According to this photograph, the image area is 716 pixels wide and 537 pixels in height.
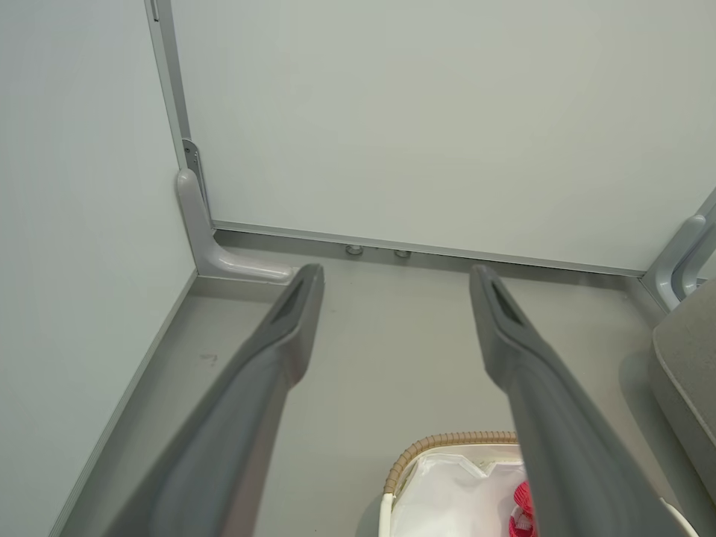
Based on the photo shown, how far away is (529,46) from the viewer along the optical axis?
1.603 feet

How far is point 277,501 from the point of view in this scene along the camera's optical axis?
0.461 metres

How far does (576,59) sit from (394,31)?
275 millimetres

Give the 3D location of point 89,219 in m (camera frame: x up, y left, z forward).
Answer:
(0.046, 0.251, 0.349)

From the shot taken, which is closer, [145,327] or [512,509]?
[512,509]

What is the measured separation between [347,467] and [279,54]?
58.5cm

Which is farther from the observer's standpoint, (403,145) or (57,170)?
(403,145)

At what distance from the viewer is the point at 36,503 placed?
1.056ft

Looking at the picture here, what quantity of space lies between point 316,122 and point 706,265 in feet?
2.982

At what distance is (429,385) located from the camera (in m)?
0.597

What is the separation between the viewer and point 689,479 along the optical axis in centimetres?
50.4

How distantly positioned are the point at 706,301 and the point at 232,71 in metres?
0.772

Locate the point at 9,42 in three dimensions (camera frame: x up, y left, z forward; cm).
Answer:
(15.0, 23.2, 23.6)

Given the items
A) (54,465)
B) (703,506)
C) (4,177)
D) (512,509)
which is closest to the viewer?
(4,177)

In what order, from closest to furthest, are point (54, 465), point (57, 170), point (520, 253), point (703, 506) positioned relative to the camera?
1. point (57, 170)
2. point (54, 465)
3. point (703, 506)
4. point (520, 253)

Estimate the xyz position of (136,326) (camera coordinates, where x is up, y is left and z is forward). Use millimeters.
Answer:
(-70, 269, 460)

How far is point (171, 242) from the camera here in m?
0.519

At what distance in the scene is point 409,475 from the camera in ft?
1.221

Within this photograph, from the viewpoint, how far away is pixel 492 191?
0.650m

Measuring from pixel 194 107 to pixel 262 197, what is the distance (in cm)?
18.0

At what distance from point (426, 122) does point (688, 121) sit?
1.467ft

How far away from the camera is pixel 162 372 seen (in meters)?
0.572
